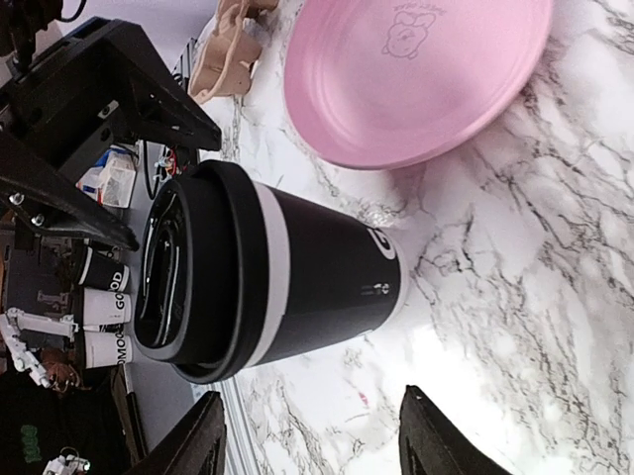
- If I wanted my jaws lined up with the pink plate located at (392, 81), how far would I slide sideways? Give it in mm.
- Right by 52mm
- What's the along-axis gap between the gripper tips and the pink plate? Give it in mm.
- 156mm
- Teleop check: in the wrist view, should I jog up or down to line up with the pink plate, and how far? Give it in mm.
- Up by 89mm
